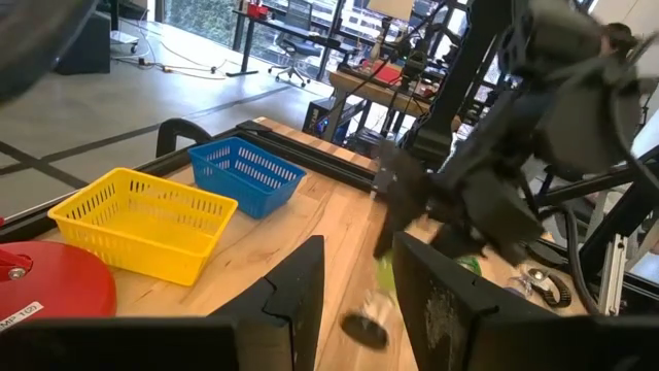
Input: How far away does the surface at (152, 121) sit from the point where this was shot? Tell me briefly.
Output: I'd estimate 267.1 centimeters.
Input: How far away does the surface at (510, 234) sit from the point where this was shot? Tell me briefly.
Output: I'd estimate 26.7 centimeters.
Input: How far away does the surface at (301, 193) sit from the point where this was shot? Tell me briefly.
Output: I'd estimate 59.9 centimeters.
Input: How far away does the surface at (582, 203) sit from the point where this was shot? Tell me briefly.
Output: I'd estimate 196.0 centimeters.
